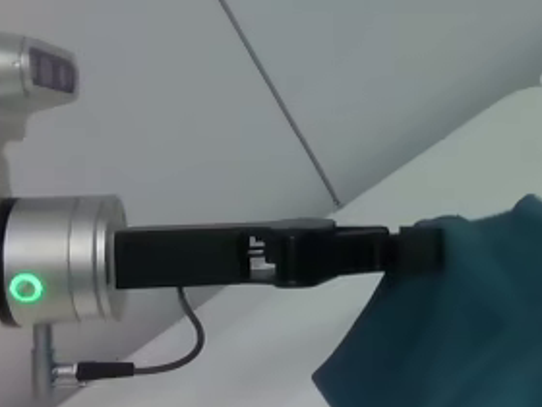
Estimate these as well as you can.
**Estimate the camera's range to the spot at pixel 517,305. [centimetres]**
53.3 centimetres

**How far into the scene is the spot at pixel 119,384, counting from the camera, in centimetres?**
80.9 centimetres

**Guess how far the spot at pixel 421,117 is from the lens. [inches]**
36.5 inches

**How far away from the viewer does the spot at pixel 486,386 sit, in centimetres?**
51.6 centimetres

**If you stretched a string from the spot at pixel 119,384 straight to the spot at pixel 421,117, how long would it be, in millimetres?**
310 millimetres

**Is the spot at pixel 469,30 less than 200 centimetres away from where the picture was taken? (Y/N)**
Y

